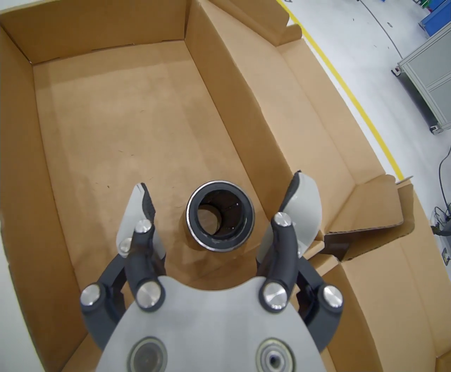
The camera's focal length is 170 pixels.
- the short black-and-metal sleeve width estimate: 5 cm
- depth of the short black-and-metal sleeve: 12 cm
